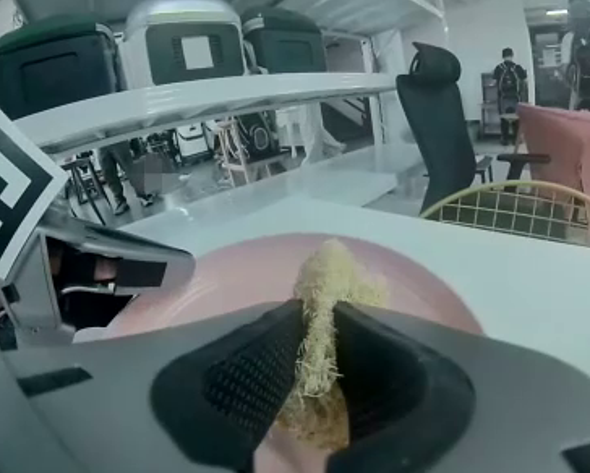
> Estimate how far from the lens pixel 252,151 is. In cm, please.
Maybe 145 centimetres.
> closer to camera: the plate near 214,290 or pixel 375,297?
It's pixel 375,297.
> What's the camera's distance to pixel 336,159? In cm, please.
The camera is 144 centimetres from pixel 336,159.
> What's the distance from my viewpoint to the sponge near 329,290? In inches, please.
5 inches or so.
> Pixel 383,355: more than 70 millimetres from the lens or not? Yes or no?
Yes.
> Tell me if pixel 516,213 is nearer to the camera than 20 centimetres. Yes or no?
No.
